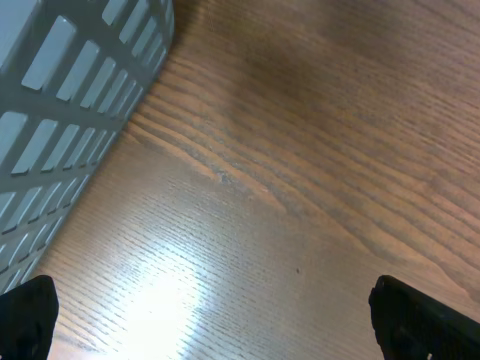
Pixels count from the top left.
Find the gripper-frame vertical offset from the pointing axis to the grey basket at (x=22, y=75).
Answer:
Move the gripper 5.7cm up.
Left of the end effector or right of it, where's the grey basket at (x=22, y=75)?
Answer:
Easy: left.
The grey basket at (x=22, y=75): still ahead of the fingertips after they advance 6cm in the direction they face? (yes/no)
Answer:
No.
